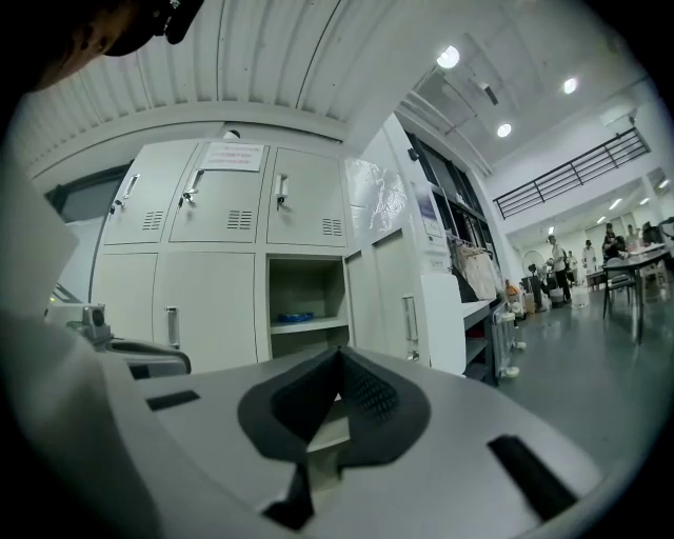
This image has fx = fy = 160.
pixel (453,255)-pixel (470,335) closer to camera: pixel (470,335)
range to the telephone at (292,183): not in the image
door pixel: (396,306)
